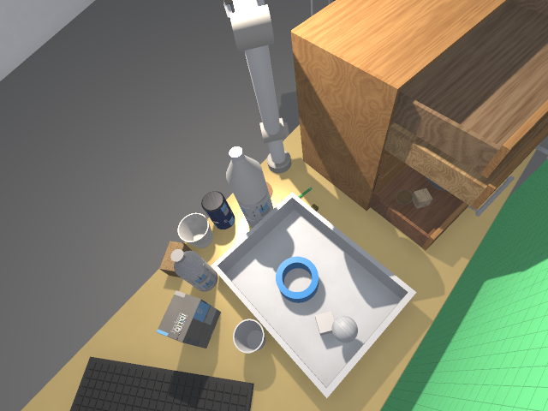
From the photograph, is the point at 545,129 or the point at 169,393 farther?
the point at 169,393

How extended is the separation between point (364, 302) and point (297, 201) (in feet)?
1.025

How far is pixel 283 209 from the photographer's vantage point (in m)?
0.878

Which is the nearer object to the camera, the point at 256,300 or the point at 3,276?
the point at 256,300

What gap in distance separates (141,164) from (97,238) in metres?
0.594

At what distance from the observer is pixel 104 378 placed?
763 millimetres

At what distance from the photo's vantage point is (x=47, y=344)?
1.699m

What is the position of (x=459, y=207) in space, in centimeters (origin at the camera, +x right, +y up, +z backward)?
(46.5, -0.5, -77.5)

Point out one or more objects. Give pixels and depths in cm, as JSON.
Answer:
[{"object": "block", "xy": [324, 323], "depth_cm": 72.6}, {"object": "cube", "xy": [421, 198], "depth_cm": 84.3}, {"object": "ball", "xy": [344, 329], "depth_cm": 66.7}]

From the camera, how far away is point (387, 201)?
89.2 cm

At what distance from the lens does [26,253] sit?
6.601ft

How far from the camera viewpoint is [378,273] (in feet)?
2.518

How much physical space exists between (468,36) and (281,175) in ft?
1.919

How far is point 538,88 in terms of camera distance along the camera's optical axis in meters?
0.582

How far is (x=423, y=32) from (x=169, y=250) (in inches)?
30.44

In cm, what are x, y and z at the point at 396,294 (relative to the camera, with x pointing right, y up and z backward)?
(30.4, -21.9, -76.6)

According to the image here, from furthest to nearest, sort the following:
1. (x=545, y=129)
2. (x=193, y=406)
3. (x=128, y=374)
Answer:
(x=128, y=374)
(x=193, y=406)
(x=545, y=129)

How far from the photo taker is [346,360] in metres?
0.719
